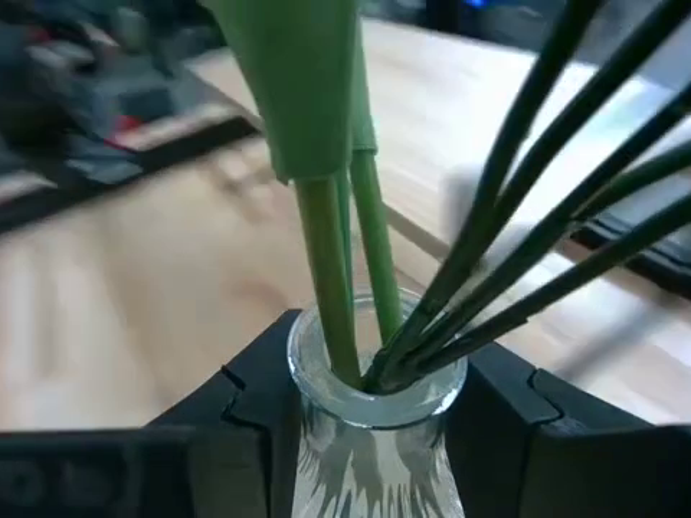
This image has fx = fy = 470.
is the point at (603, 354) further away than 60 cm from cam
(yes/no) No.
What's the distance from my viewpoint to the point at (637, 304), in centimeters? 33.9
how much behind the point at (506, 451) is the point at (19, 281)
Answer in centimeters. 40.4
